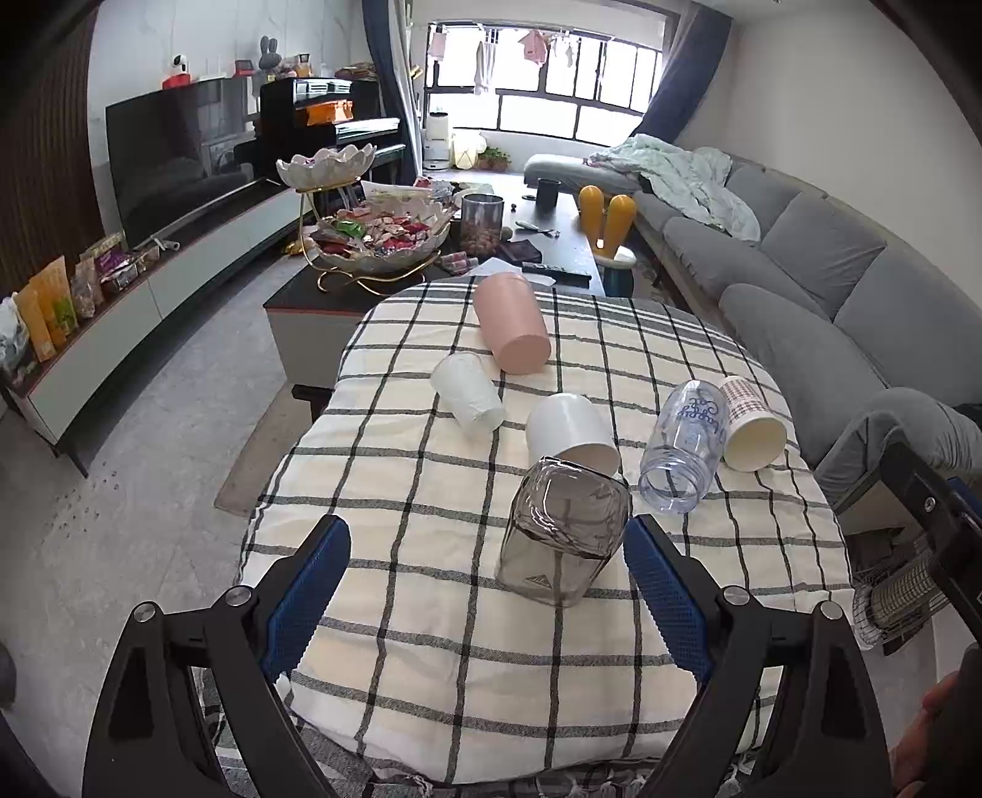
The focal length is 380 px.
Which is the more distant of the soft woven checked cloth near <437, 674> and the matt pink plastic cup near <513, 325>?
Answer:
The matt pink plastic cup.
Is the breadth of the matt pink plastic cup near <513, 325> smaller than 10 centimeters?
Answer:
Yes.
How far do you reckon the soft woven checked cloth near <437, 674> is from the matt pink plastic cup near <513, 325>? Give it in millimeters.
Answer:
About 315 millimeters.
